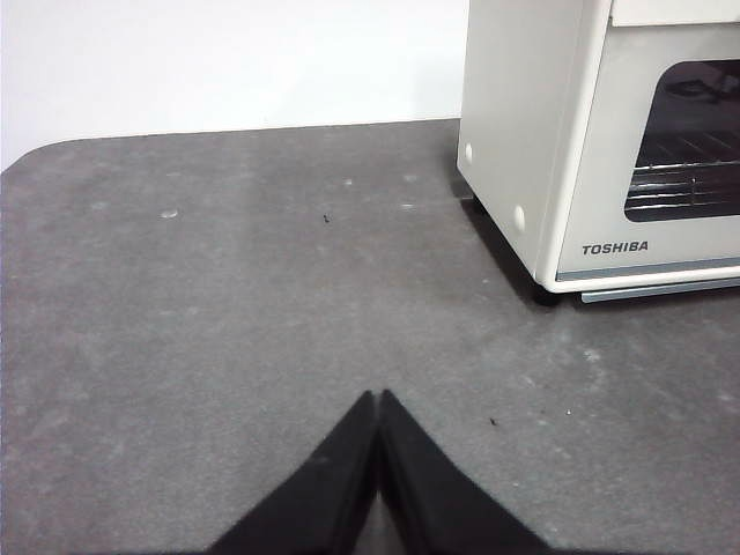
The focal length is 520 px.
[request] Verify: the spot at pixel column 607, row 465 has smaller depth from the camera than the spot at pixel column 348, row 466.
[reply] no
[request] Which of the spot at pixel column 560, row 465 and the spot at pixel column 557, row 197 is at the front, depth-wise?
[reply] The spot at pixel column 560, row 465 sits closer.
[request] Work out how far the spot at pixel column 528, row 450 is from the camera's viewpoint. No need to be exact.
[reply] The spot at pixel column 528, row 450 sits about 257 millimeters away.
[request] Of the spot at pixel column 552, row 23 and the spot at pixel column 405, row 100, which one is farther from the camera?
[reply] The spot at pixel column 405, row 100.
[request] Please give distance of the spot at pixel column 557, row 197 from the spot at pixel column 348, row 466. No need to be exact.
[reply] About 240 millimeters apart.
